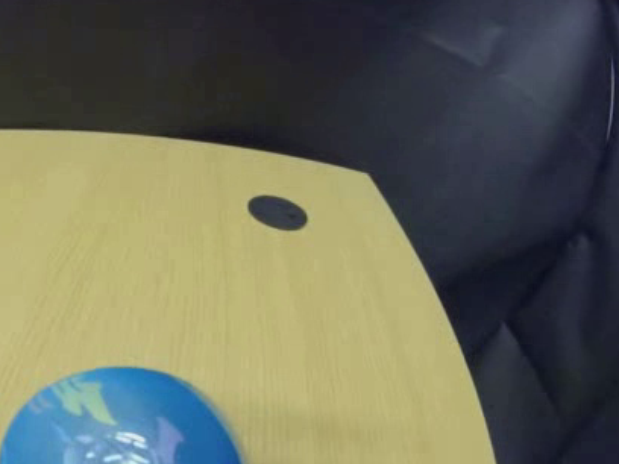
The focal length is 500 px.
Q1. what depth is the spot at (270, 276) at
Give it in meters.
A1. Estimated at 0.384 meters.

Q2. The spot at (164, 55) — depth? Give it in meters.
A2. Somewhere near 0.530 meters.

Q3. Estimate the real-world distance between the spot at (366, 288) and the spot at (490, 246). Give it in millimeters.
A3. About 453 millimeters.

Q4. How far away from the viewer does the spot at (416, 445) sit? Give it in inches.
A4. It's 11.3 inches away.

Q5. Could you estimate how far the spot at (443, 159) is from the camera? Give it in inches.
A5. Approximately 26.3 inches.

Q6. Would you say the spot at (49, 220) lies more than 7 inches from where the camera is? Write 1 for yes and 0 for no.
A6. 1

